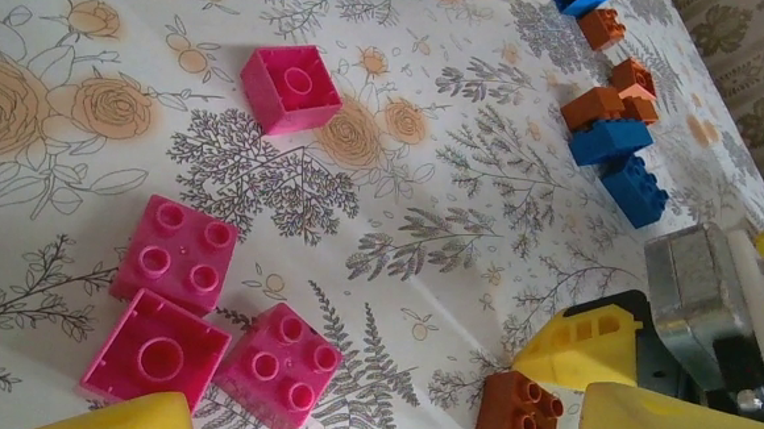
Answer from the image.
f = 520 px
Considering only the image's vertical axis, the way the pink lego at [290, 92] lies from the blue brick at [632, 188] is up.
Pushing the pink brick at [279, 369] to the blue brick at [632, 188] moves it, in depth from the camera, farther
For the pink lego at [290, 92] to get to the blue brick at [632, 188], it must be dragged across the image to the right.
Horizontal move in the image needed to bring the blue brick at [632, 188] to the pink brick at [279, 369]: left.
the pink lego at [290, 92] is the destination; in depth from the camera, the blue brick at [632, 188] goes closer
